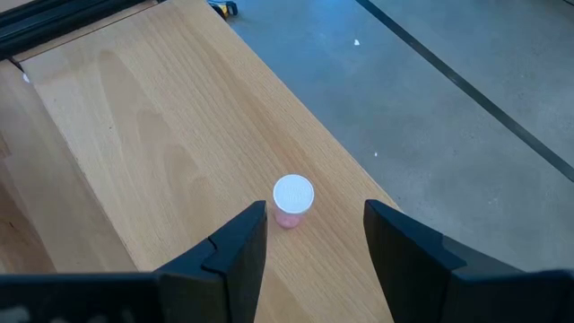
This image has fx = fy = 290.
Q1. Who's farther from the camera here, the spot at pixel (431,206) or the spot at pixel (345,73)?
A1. The spot at pixel (345,73)

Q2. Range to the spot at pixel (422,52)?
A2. About 1.66 m

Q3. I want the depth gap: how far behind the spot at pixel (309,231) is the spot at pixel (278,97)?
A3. About 0.05 m

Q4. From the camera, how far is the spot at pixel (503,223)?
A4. About 1.28 m

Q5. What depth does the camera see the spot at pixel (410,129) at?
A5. About 1.45 m

